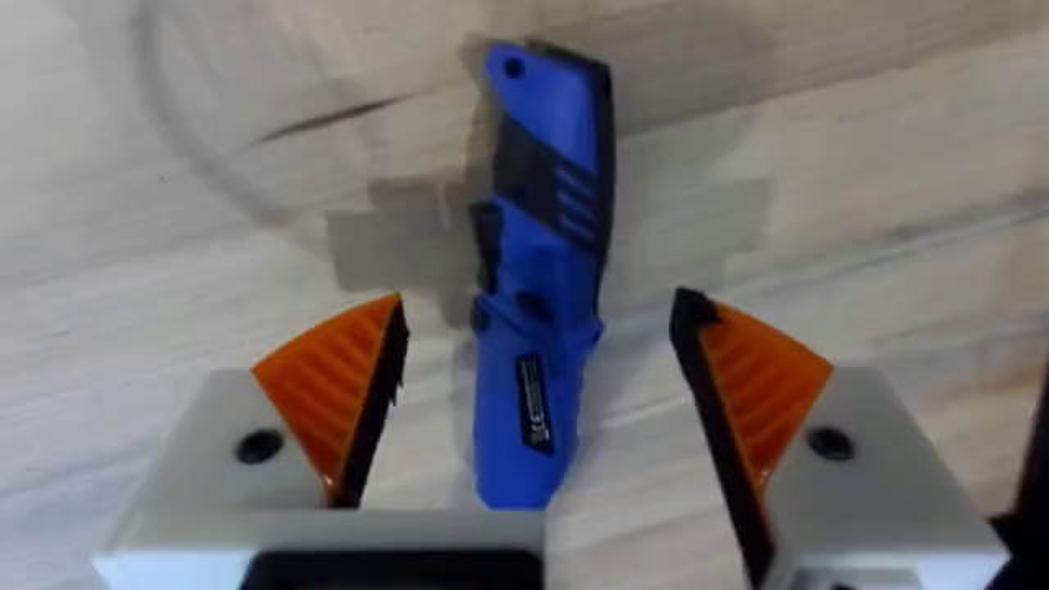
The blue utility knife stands 4.4 centimeters high.
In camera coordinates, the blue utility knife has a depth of 21.4 centimeters.
